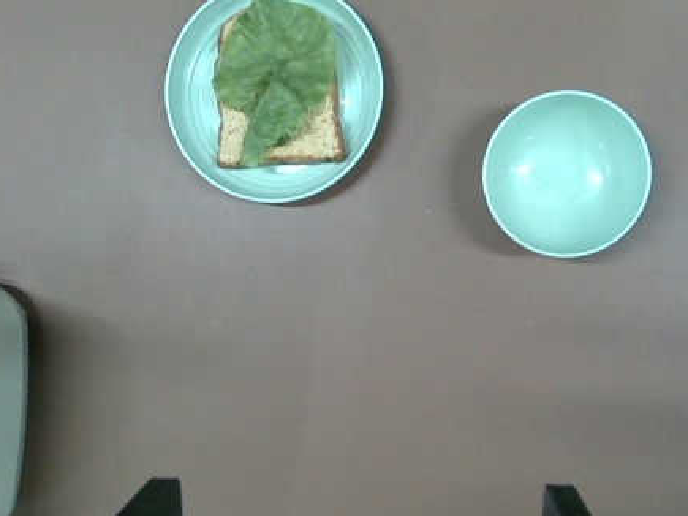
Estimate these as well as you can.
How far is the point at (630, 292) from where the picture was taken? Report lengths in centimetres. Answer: 52.6 cm from the camera.
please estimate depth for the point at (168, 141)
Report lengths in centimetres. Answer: 60.2 cm.
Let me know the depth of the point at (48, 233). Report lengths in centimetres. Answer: It's about 62.5 cm away.
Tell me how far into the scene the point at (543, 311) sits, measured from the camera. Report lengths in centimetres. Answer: Estimated at 54.1 cm.
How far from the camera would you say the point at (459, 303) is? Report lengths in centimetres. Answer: Roughly 55.4 cm from the viewpoint.
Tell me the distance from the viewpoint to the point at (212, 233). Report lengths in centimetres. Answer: 59.6 cm from the camera.
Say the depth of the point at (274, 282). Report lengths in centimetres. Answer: About 58.5 cm from the camera.
